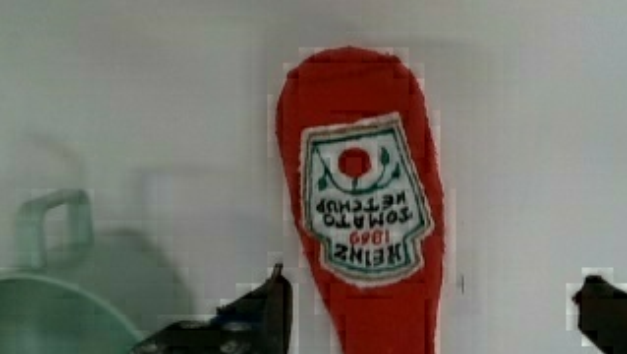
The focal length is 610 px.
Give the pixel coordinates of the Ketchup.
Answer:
[360, 219]

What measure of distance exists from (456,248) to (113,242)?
16.9 cm

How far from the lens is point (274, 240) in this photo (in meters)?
0.304

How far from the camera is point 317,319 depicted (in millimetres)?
301

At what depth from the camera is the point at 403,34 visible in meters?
0.295

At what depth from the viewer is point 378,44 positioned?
298 mm

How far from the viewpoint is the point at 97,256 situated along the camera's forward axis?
0.302 meters

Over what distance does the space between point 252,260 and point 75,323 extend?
0.298ft

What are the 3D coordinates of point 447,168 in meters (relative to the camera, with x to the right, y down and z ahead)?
(0.065, -0.004, 0.293)

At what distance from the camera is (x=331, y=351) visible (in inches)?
11.81

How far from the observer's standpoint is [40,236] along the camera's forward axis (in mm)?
302

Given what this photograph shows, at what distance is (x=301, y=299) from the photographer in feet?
0.987

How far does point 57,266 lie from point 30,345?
0.039 m

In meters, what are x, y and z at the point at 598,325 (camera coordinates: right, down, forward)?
(0.070, 0.036, 0.149)

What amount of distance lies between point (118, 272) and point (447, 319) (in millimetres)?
163
